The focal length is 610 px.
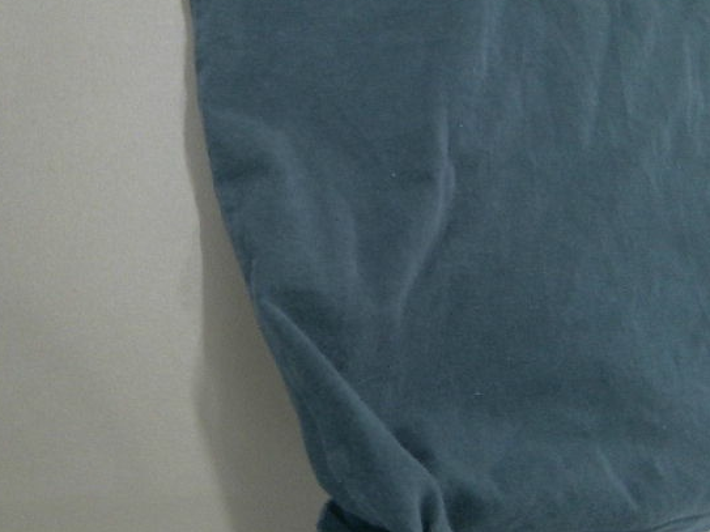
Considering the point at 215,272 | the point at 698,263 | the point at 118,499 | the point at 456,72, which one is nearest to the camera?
the point at 118,499

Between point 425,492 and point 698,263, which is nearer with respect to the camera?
point 425,492

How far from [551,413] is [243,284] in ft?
0.39

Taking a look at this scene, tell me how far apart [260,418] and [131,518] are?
44mm

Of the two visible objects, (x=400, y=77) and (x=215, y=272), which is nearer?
(x=215, y=272)

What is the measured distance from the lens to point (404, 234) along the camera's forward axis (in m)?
0.22

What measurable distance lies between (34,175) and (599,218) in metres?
0.21

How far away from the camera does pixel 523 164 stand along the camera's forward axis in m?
0.24

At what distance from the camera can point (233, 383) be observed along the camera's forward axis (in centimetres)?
19.1

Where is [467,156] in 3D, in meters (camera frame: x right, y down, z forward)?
(0.043, -0.042, 0.233)

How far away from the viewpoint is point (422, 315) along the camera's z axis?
8.39 inches

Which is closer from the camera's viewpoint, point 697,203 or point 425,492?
point 425,492

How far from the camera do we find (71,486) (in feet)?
0.57

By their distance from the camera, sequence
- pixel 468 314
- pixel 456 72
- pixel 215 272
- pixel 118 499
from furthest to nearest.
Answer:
pixel 456 72, pixel 468 314, pixel 215 272, pixel 118 499

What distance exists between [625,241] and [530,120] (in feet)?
0.21

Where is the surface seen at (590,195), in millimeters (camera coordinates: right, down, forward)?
(98, -29, 249)

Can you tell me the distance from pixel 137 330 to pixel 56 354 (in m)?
0.02

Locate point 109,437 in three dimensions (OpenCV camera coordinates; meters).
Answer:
(-0.070, 0.049, 0.178)

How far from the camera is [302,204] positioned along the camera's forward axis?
208mm

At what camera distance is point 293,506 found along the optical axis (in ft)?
0.62

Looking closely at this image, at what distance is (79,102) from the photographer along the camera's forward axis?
195mm

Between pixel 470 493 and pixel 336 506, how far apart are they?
0.05m

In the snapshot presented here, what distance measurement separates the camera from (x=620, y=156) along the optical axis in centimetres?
25.8
